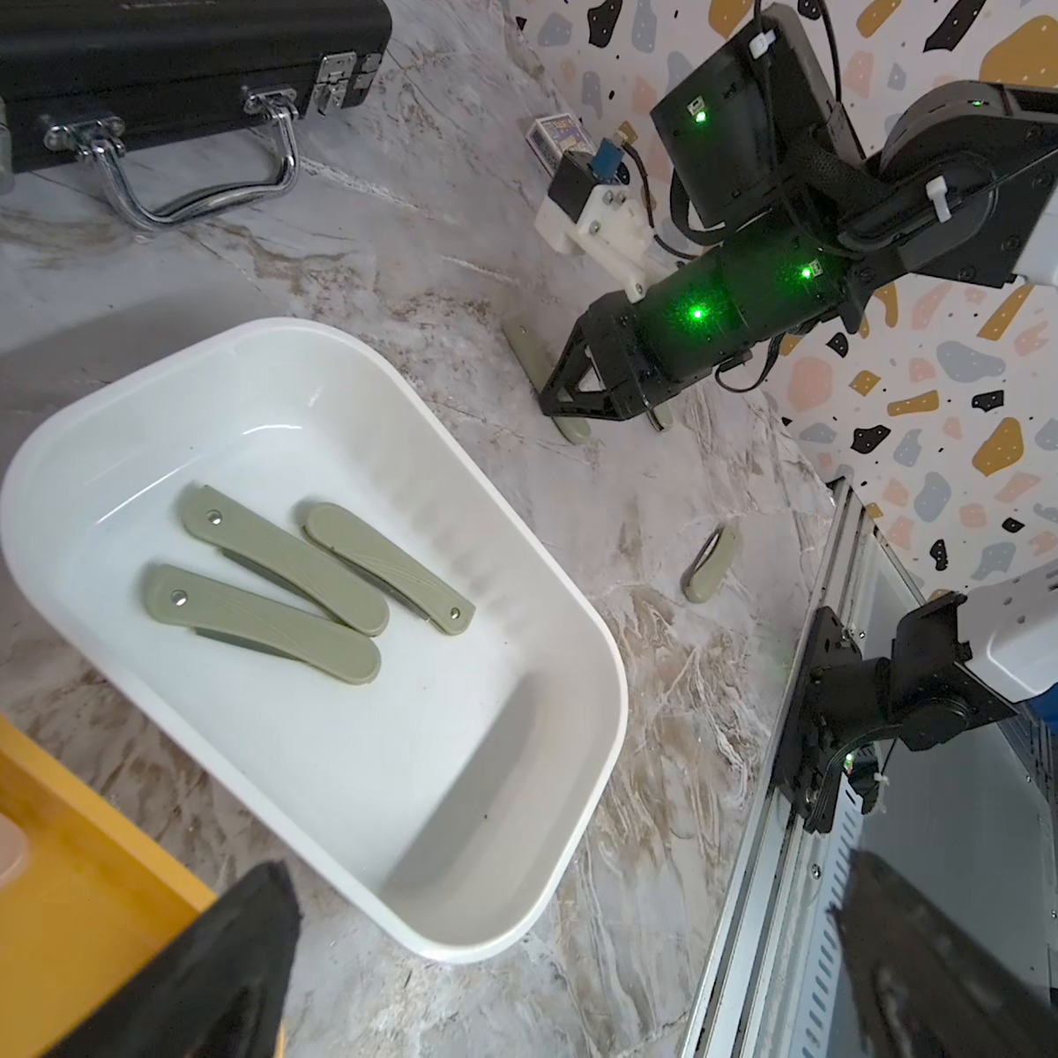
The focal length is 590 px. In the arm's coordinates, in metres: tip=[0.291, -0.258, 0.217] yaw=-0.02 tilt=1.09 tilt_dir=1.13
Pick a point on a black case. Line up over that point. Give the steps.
Black case: at (52, 82)
Going straight down, the gripper lands at: (262, 880)
Error right in the image ≈ -0.146 m
Error up in the image ≈ 0.263 m
Image right, in the arm's axes = (cos(yaw), sin(yaw)) = (cos(-0.02), sin(-0.02)) = (1.000, -0.020)
Image up, in the arm's axes = (-sin(yaw), cos(yaw)) = (0.020, 1.000)
Move = error right · image right + error up · image up = -0.146 · (1.000, -0.020) + 0.263 · (0.020, 1.000) = (-0.141, 0.266) m
Goal = tip + move = (0.291, -0.258) + (-0.141, 0.266) = (0.150, 0.008) m
Length of the move = √((-0.141)² + 0.266²) = 0.301 m
Lined up already (within 0.02 m)? 0.301 ≥ 0.02, so no
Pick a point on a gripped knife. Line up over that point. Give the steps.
Gripped knife: at (526, 353)
Going straight down, the gripper lands at: (262, 880)
Error right in the image ≈ 0.110 m
Error up in the image ≈ 0.318 m
Image right, in the arm's axes = (cos(yaw), sin(yaw)) = (cos(-0.02), sin(-0.02)) = (1.000, -0.020)
Image up, in the arm's axes = (-sin(yaw), cos(yaw)) = (0.020, 1.000)
Move = error right · image right + error up · image up = 0.110 · (1.000, -0.020) + 0.318 · (0.020, 1.000) = (0.116, 0.316) m
Goal = tip + move = (0.291, -0.258) + (0.116, 0.316) = (0.407, 0.058) m
Length of the move = √(0.116² + 0.316²) = 0.337 m
Lined up already (within 0.02 m)? 0.337 ≥ 0.02, so no
